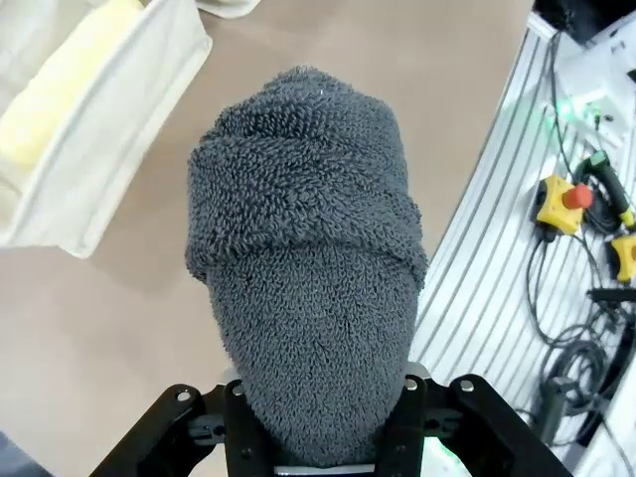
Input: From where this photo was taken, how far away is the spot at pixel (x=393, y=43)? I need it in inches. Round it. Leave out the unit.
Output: 15
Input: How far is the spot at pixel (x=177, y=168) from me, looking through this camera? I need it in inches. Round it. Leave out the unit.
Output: 14
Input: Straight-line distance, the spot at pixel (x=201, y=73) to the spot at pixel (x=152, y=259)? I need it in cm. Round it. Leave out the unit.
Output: 21
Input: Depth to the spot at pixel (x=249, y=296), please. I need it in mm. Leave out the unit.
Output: 87
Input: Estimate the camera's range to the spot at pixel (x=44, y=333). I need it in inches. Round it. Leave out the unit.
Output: 13
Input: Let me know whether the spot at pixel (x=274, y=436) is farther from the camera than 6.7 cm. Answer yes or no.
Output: Yes
